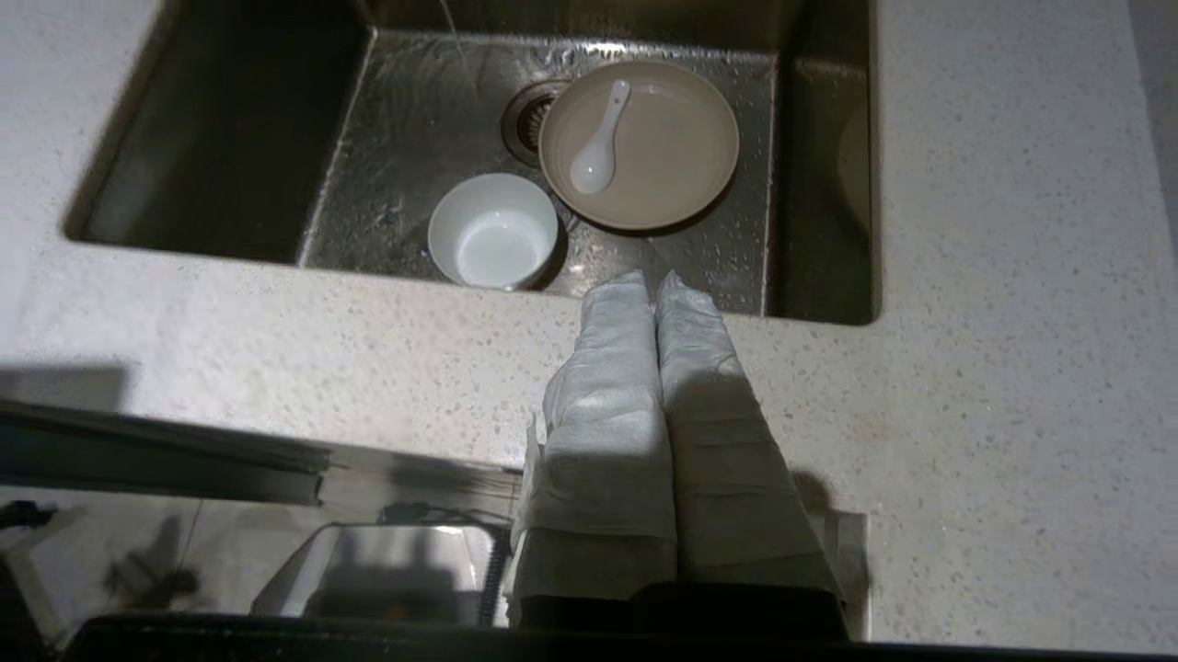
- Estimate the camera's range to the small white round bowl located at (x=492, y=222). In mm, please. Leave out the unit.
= 605
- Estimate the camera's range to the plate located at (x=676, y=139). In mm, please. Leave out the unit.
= 639
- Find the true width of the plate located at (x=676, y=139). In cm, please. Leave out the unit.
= 21
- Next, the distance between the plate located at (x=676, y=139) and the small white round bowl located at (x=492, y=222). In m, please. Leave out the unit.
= 0.22
